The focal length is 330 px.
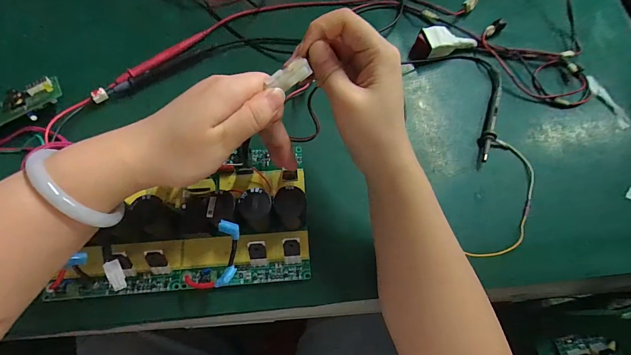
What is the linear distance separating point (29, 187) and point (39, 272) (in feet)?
0.175

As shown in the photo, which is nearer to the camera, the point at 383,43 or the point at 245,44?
the point at 383,43

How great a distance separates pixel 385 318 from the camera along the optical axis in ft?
0.998

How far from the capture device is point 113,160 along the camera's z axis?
197 millimetres

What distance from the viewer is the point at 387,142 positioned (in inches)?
9.49

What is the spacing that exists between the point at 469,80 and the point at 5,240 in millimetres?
449

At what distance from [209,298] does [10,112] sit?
280 mm

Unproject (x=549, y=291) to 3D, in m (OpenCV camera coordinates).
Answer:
(0.241, 0.117, 0.343)

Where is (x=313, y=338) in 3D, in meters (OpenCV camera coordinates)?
(-0.003, 0.230, 0.476)

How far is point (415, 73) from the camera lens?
407mm

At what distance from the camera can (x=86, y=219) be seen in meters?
0.201

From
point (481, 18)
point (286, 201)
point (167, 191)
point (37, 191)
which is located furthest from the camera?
point (481, 18)

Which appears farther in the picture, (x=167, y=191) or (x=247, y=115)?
(x=167, y=191)

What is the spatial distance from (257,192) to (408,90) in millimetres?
228

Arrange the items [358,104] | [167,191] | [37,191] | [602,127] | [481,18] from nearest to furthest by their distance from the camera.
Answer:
[37,191]
[358,104]
[167,191]
[602,127]
[481,18]

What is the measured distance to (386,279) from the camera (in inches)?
11.58

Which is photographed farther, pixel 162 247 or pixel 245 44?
pixel 245 44

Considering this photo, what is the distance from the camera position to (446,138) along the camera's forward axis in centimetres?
37.9

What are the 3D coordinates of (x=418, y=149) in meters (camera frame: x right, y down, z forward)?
(0.116, -0.032, 0.375)

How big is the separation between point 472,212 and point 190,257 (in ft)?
0.959

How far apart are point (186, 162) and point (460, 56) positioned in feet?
1.193

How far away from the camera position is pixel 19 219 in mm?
181

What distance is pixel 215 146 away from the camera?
0.708ft
